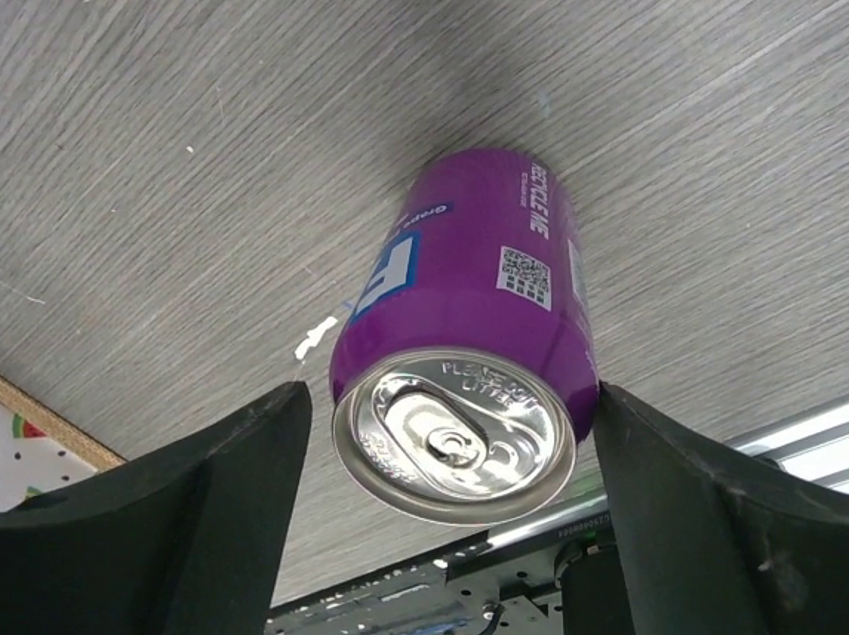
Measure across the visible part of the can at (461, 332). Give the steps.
Actual span ~ 5.9 cm
Opposite edges: (363, 290), (598, 392)
Apparent span = sqrt((598 - 363)**2 + (392 - 290)**2) = 256 px
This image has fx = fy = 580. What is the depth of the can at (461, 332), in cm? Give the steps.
Distance = focal length * actual span / apparent span = 580 * 5.9 / 256 = 13.4 cm
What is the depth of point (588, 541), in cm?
30.7
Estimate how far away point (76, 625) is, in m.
0.062
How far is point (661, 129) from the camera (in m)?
0.194
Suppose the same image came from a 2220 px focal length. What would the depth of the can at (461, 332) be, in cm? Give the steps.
Distance = focal length * actual span / apparent span = 2220 * 5.9 / 256 = 51.2 cm
